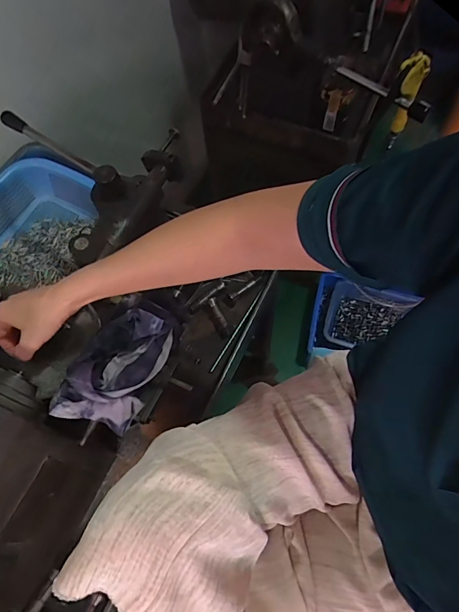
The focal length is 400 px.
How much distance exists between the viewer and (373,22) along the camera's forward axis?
3.122ft

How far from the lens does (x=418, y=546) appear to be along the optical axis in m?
0.38

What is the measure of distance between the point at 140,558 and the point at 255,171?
93.1cm

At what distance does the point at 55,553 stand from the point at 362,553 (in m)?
0.42

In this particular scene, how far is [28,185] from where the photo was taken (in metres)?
0.77

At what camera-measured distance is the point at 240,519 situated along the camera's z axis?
36.2 cm

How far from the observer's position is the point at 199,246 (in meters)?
0.37

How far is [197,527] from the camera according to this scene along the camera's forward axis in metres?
0.35

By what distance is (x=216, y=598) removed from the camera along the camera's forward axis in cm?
36.7

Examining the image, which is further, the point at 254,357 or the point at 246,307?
the point at 254,357

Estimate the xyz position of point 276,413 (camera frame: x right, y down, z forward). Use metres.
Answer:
(0.052, 0.119, 0.446)

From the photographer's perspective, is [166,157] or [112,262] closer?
[112,262]

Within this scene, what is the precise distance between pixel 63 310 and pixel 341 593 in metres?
0.41

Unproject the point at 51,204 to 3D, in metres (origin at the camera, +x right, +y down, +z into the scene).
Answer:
(-0.350, -0.200, 0.793)

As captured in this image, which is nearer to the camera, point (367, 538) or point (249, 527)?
point (249, 527)

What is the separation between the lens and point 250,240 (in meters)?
0.35

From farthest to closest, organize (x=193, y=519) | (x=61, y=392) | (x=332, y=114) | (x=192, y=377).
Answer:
(x=332, y=114)
(x=192, y=377)
(x=61, y=392)
(x=193, y=519)

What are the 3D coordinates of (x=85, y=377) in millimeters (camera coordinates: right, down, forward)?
(-152, 76, 425)

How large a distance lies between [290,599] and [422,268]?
380 mm

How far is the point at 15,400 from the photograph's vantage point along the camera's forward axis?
429mm

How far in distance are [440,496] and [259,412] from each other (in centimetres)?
18.8

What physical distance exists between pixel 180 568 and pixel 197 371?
0.36 m

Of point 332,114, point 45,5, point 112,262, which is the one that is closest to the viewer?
point 112,262
